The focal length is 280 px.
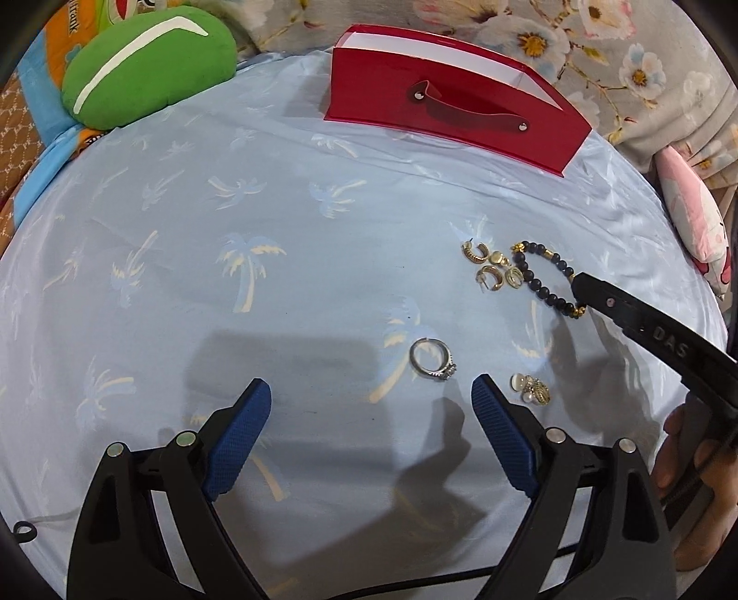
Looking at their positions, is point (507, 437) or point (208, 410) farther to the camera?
point (208, 410)

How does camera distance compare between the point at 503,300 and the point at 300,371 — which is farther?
the point at 503,300

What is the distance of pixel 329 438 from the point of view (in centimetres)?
11.1

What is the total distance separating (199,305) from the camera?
5.29 inches

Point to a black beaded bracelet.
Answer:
(548, 281)

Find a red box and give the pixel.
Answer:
[456, 120]

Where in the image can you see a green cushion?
(147, 64)

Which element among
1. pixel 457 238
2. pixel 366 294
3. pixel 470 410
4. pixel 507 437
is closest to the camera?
pixel 507 437

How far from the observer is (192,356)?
0.119 metres

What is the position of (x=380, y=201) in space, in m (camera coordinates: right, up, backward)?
(0.009, 0.071, -0.198)

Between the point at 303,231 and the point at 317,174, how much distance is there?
0.067m

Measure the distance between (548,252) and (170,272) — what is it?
270 millimetres

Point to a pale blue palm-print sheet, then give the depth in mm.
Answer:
[230,207], 177 mm

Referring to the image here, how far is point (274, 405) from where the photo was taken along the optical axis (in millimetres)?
115

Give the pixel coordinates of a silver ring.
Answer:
[432,359]

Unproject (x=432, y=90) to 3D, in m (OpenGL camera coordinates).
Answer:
(0.064, 0.211, -0.225)

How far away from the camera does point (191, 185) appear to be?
18.7 centimetres

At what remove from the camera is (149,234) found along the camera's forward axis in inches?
6.09

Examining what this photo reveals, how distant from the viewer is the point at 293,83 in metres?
0.334

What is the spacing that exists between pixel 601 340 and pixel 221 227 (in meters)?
0.285

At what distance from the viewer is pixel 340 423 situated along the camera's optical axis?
0.115m

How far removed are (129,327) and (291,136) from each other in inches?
8.78
